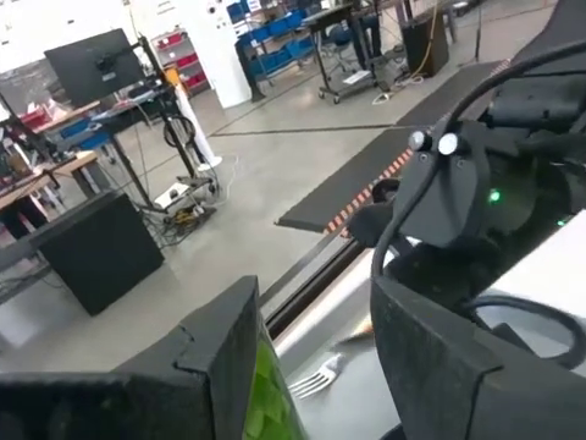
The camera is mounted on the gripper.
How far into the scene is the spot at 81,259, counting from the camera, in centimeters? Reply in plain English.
The camera is separated from the spot at 81,259 by 232.1 centimeters.

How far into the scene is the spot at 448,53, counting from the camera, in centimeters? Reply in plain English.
The camera is separated from the spot at 448,53 by 423.3 centimeters.

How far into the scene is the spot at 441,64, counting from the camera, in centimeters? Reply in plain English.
The camera is separated from the spot at 441,64 by 413.0 centimeters.

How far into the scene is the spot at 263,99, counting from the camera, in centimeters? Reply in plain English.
The camera is separated from the spot at 263,99 by 581.1 centimeters.

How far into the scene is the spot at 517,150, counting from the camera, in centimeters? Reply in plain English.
The camera is separated from the spot at 517,150 by 24.8 centimeters.

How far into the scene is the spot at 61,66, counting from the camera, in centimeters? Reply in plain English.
The camera is separated from the spot at 61,66 by 270.1 centimeters.

